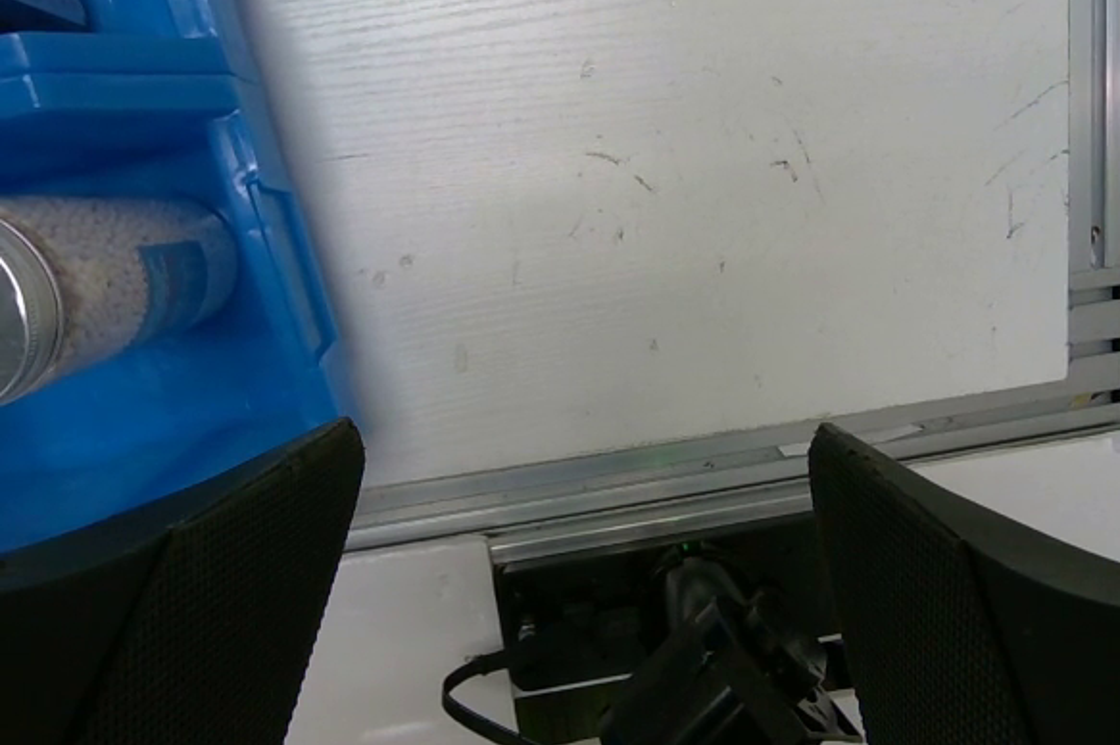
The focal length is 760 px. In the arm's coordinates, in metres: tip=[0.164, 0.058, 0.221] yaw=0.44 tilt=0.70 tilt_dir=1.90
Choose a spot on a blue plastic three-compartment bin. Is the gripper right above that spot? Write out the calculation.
Blue plastic three-compartment bin: at (143, 104)
Going straight down, the gripper lands at: (561, 307)
Gap right in the image ≈ -0.137 m
Gap up in the image ≈ 0.079 m
Image right, in the arm's axes = (cos(yaw), sin(yaw)) = (cos(0.44), sin(0.44)) = (0.905, 0.426)
Image up, in the arm's axes = (-sin(yaw), cos(yaw)) = (-0.426, 0.905)
Move = gap right * image right + gap up * image up = -0.137 * (0.905, 0.426) + 0.079 * (-0.426, 0.905) = (-0.158, 0.013) m
New position = tip + move = (0.164, 0.058) + (-0.158, 0.013) = (0.006, 0.071) m
Length of the move = sqrt((-0.158)^2 + 0.013^2) = 0.159 m
Lined up (within 0.02 m)? 0.159 >= 0.02, so no
